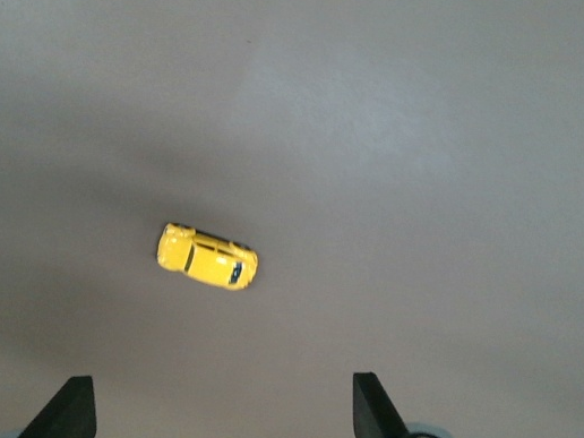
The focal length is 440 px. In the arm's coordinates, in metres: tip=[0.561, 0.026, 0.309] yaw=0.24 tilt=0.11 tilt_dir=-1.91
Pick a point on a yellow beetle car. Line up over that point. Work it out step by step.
Yellow beetle car: pixel (214, 260)
Spot straight below the gripper: (257, 217)
Offset right in the image ≈ -0.043 m
Offset up in the image ≈ -0.038 m
Image right, in the arm's axes = (cos(yaw), sin(yaw)) = (cos(0.24), sin(0.24)) = (0.971, 0.238)
Image up, in the arm's axes = (-sin(yaw), cos(yaw)) = (-0.238, 0.971)
Move = offset right · image right + offset up · image up = -0.043 · (0.971, 0.238) + (-0.038) · (-0.238, 0.971) = (-0.033, -0.047) m
Goal = tip + move = (0.561, 0.026) + (-0.033, -0.047) = (0.528, -0.021) m
Distance to move = √((-0.033)² + (-0.047)²) = 0.057 m
Lined up to begin with (within 0.02 m)? 0.057 ≥ 0.02, so no
